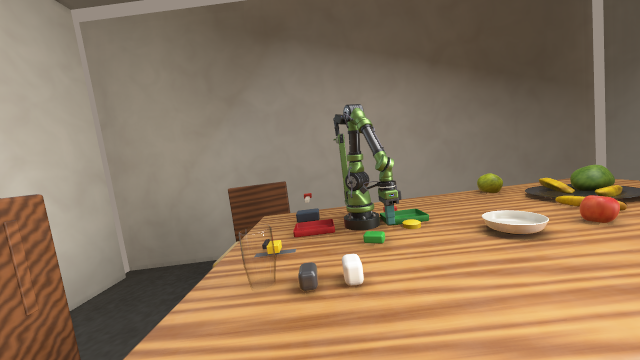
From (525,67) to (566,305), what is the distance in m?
3.50

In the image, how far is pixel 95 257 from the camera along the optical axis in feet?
8.03

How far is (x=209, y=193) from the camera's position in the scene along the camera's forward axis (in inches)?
114.02

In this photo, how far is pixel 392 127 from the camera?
283.5 centimetres

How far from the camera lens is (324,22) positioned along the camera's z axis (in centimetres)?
272.7

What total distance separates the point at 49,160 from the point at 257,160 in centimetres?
189.9

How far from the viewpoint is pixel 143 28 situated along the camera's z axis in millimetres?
2725

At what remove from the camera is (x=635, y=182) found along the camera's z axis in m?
1.24

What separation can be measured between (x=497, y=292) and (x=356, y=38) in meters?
2.97

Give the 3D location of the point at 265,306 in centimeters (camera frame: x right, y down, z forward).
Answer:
(-13.2, 30.6, 55.2)

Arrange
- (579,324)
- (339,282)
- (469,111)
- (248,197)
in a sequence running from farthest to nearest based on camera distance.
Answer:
(469,111), (248,197), (339,282), (579,324)

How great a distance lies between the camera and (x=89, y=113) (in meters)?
2.58

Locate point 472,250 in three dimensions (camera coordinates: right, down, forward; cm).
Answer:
(47.0, 21.7, 70.2)

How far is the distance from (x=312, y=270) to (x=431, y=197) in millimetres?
1188

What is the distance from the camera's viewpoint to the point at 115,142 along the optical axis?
2838 millimetres

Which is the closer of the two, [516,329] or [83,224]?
[516,329]

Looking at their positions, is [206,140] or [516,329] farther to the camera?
[206,140]

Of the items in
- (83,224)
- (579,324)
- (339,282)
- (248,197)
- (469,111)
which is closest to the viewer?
(579,324)

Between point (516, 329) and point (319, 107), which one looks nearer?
point (516, 329)

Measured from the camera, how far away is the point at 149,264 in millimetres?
2972

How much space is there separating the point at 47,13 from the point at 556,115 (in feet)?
18.88

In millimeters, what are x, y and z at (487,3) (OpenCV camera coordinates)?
(1995, -2102, 2716)

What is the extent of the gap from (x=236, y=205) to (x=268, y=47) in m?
2.01
